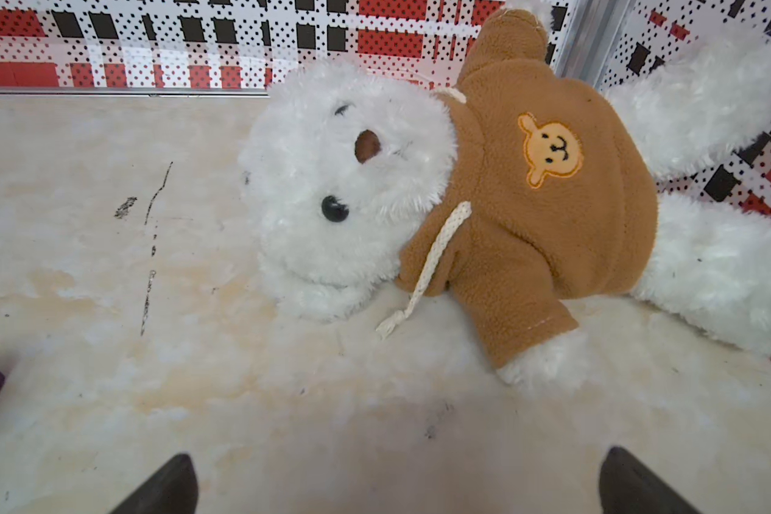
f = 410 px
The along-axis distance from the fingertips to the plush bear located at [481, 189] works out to 13 centimeters.
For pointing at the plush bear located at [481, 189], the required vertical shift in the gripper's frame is up.
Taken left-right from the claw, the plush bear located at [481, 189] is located 4 centimeters to the right.
